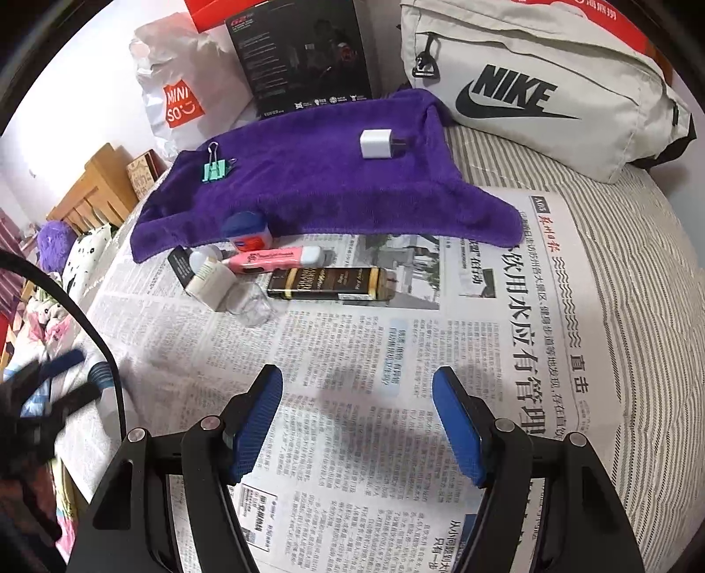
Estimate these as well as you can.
- Flicking between left and right images of a stereo camera here, which would appear to jump more: the pink tube @ (278, 259) or the green binder clip @ (215, 170)?
- the pink tube
- To push the small white bottle @ (200, 259) off the farther of the photo's left and right edges, which side of it do I poke, right or left?
- left
- If someone said the green binder clip @ (215, 170) is farther from the camera than the blue-lidded jar @ (246, 229), would they be wrong or right?
- right
